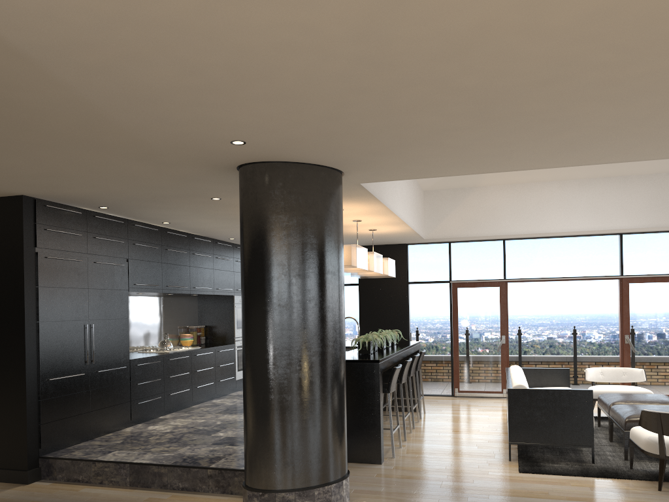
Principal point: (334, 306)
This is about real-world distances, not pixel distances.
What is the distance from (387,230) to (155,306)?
3651mm

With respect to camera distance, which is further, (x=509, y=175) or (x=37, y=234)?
(x=509, y=175)

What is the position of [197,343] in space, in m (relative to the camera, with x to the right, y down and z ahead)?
(-2.28, 0.62, 9.60)

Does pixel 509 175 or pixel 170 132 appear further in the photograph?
pixel 509 175

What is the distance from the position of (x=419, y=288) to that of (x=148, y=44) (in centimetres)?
831

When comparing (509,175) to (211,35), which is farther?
(509,175)

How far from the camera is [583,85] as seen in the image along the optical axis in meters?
2.98

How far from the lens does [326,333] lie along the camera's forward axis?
4.58 metres

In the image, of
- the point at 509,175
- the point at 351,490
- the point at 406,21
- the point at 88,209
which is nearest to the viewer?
the point at 406,21

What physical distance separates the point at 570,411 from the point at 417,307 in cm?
483

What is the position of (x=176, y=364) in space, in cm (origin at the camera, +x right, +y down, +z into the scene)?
(-217, 80, 794)

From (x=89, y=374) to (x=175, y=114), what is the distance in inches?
154

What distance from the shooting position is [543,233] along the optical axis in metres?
9.21

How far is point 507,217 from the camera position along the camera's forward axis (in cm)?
937

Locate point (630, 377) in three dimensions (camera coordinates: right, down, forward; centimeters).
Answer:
(418, 101, 816)

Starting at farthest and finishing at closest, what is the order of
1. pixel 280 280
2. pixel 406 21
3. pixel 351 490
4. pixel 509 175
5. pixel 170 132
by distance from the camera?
pixel 509 175 > pixel 351 490 > pixel 280 280 > pixel 170 132 > pixel 406 21

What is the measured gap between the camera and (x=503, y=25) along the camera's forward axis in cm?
233

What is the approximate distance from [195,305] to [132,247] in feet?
9.36

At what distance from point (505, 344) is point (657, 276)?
8.48ft

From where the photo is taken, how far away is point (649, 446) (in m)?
5.04

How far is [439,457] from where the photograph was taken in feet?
20.1

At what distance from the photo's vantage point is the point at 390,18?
2257mm

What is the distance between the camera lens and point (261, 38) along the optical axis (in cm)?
240
